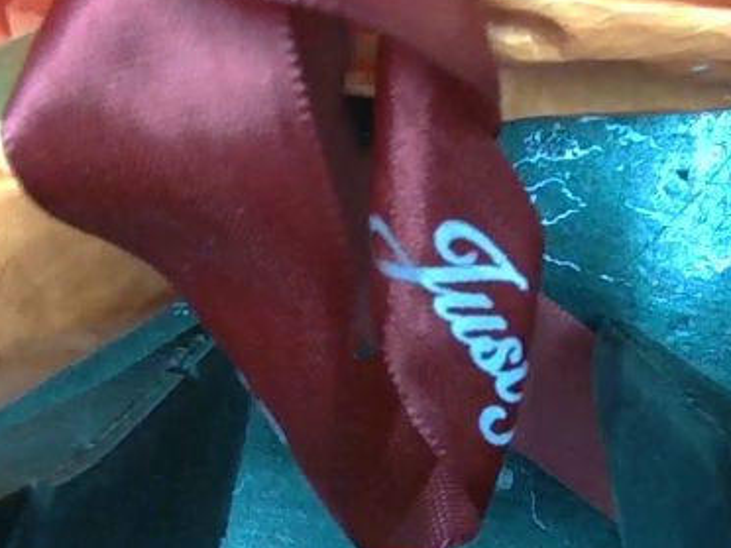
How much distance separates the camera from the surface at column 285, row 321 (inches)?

3.1

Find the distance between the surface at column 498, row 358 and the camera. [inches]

3.5

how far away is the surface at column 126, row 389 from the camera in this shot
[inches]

4.2

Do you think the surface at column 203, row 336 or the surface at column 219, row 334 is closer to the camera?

surface at column 219, row 334

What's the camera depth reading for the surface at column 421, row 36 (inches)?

2.7

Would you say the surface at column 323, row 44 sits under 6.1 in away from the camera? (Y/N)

Y

